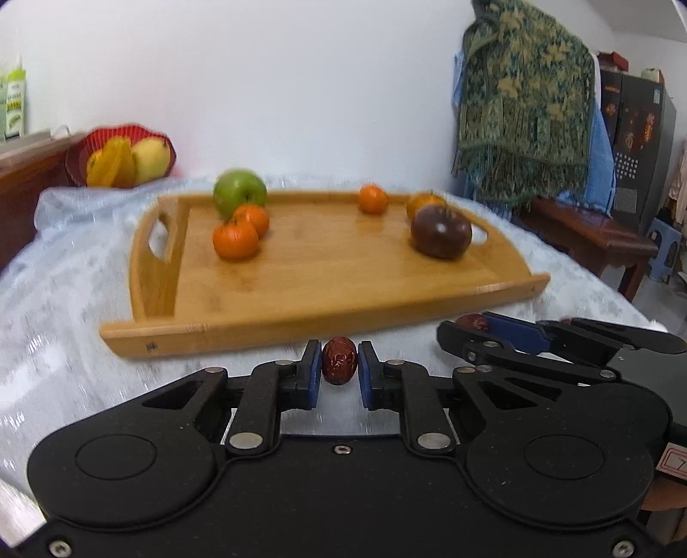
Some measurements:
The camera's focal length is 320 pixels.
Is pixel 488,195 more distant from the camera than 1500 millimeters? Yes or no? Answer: No.
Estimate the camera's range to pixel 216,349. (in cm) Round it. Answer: 18 centimeters.
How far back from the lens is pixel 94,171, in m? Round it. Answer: 0.37 meters.
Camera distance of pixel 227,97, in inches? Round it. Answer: 23 inches.
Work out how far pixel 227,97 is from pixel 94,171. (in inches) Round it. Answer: 13 inches.
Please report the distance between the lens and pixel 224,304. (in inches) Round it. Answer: 8 inches.
